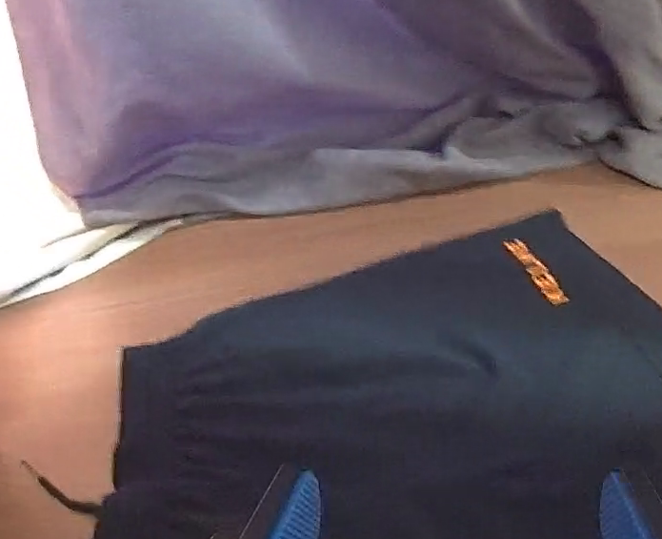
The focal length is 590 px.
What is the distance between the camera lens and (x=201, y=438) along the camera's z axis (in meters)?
0.308

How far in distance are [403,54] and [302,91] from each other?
9.5 cm

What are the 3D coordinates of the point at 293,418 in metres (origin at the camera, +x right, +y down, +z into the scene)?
(-0.022, 0.079, 0.310)

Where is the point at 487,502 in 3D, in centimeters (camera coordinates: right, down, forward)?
(6.7, 10.4, 23.9)

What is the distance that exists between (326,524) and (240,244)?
29.0 centimetres

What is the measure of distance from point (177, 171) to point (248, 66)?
0.147 meters

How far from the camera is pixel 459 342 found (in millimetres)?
333

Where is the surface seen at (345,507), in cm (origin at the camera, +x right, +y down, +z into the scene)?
(0.4, 11.0, 25.7)

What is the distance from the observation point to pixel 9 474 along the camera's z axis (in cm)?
35.1

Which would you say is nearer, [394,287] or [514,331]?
[514,331]

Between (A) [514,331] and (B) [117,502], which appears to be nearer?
(B) [117,502]

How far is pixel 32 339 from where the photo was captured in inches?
18.94

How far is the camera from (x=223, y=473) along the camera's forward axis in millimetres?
285

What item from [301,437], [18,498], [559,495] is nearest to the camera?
[559,495]

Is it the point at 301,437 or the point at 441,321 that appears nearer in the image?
the point at 301,437

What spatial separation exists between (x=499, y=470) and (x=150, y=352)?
236 millimetres

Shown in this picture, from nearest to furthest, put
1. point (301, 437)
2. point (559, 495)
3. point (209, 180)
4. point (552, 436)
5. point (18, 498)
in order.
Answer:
point (559, 495) → point (552, 436) → point (301, 437) → point (18, 498) → point (209, 180)

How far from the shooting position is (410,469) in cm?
26.5

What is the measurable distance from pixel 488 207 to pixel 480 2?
0.528ft

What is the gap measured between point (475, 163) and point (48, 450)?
0.393 metres

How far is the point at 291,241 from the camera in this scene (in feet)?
1.574

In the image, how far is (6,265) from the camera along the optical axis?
0.545 metres

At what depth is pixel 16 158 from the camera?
0.522 m
